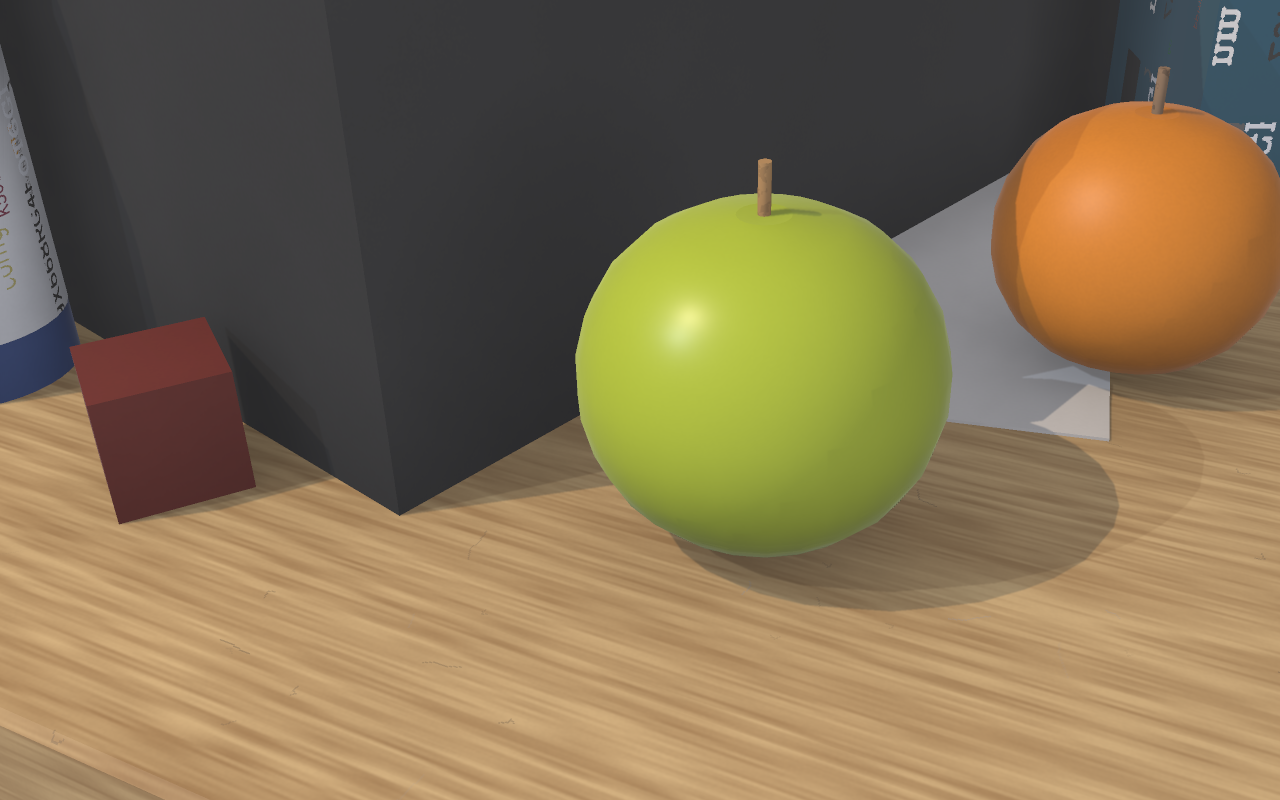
Q1. Tell me the distance from the camera to point [752, 196]. Give it in mm.
A1. 260 mm

Q2. quick check: point [846, 400] or the cube at pixel [164, 418] closer to cam?
A2. Point [846, 400]

Q3. How much more distant from the viewpoint is point [184, 315] than point [661, 414] in mm?
A3. 84 mm

Q4. What is the true 3D distance from point [186, 215] to the cube at pixel [164, 418] in mm?
A4. 48 mm

Q5. I'd like the distance from the camera to point [1233, 697]. Give it in mm.
A5. 232 mm

Q6. Could you estimate how far point [772, 446] is from the camera in mm?
A6. 232 mm

Q7. the depth at point [186, 215] in mm?
A7. 299 mm

Q8. how far between point [1233, 697] and point [846, 400]
Give it in mm.
A8. 83 mm

